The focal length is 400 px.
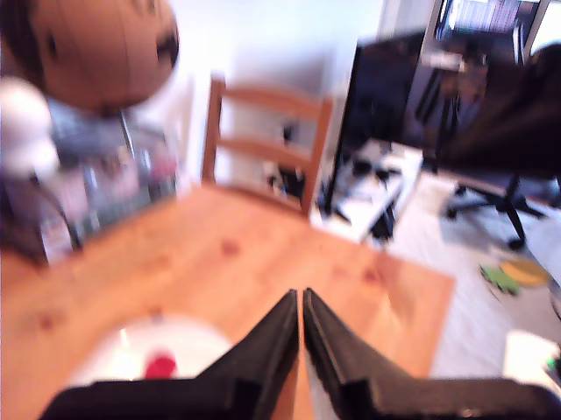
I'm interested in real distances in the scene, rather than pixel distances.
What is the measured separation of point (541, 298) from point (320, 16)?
1649 millimetres

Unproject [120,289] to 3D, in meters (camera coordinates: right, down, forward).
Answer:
(-0.235, 0.100, 0.552)

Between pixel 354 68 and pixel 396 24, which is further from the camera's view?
pixel 396 24

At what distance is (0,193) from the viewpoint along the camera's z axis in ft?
1.948

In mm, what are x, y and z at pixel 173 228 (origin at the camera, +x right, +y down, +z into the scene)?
(-204, 20, 693)

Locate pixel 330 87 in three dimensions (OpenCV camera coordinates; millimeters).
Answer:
(181, -595, 1802)

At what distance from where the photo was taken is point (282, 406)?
97mm

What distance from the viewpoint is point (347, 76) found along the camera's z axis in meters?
1.936

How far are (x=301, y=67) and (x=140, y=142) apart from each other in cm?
97.0

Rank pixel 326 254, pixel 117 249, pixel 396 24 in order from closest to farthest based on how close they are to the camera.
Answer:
pixel 117 249 → pixel 326 254 → pixel 396 24

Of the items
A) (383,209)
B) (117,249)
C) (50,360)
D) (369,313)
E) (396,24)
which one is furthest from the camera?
(396,24)

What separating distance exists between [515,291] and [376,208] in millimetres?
936

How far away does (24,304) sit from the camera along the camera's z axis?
50.8cm

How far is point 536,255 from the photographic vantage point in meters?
2.228

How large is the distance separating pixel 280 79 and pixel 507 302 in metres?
1.451

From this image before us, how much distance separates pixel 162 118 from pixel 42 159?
45.9 centimetres

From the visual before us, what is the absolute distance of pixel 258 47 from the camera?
1232mm

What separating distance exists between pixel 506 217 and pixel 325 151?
6.995 ft

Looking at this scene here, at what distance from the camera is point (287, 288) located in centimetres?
59.3

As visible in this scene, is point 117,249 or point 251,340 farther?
point 117,249

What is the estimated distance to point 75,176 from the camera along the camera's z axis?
0.578 meters

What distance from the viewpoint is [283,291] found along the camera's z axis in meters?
0.586

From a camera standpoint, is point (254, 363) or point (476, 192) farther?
point (476, 192)
